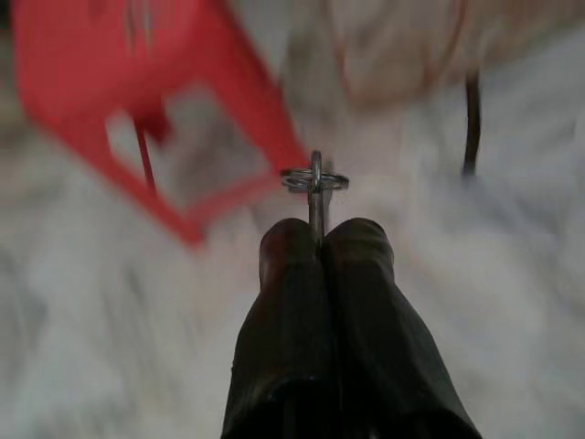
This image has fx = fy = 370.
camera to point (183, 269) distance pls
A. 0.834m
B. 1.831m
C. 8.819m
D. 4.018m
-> A
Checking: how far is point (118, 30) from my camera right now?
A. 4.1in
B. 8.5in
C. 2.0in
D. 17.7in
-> D
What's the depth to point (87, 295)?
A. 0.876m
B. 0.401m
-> A
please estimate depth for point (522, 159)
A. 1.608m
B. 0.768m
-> B
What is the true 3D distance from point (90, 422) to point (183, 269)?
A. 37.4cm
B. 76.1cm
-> A
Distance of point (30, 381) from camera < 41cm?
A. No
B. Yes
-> A
